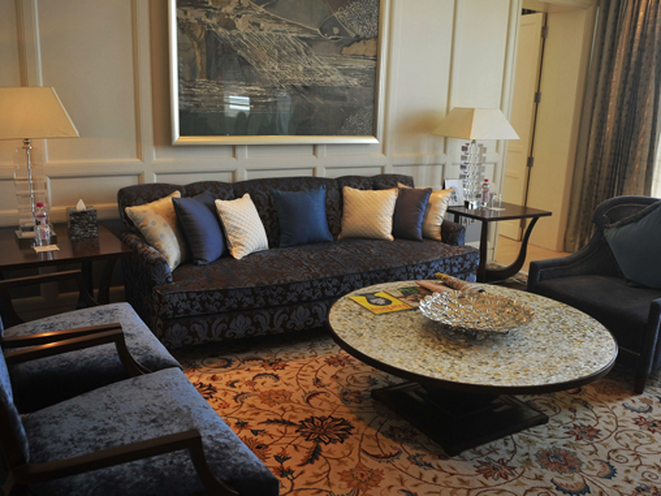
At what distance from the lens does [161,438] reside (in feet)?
4.54

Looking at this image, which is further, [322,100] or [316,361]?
[322,100]

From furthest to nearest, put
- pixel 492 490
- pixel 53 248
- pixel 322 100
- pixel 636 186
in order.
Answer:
pixel 636 186
pixel 322 100
pixel 53 248
pixel 492 490

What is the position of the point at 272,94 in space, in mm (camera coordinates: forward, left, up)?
(3920, 401, 1061)

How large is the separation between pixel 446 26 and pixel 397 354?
3.26 meters

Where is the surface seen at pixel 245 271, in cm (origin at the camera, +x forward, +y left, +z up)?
(316, 48, -13)

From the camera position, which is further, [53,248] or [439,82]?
[439,82]

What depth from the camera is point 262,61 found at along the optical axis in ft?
12.6

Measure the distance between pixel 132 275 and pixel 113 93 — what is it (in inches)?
44.7

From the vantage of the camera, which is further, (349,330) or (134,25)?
(134,25)

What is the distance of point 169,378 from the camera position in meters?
1.91

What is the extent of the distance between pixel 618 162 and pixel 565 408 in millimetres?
3376

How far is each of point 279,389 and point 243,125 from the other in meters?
1.89

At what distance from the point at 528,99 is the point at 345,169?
2694 mm

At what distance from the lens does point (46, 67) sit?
3.23 meters

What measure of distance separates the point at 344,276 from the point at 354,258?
0.73 feet

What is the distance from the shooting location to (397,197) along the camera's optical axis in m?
4.12

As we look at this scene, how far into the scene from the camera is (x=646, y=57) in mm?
4992

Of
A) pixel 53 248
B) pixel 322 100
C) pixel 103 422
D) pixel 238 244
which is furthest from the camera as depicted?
pixel 322 100

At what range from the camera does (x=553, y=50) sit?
5.67m

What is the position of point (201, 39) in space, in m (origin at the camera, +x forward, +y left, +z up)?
(3.60, 0.83, 1.33)

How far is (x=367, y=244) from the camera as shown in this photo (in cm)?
382

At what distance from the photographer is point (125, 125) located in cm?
352
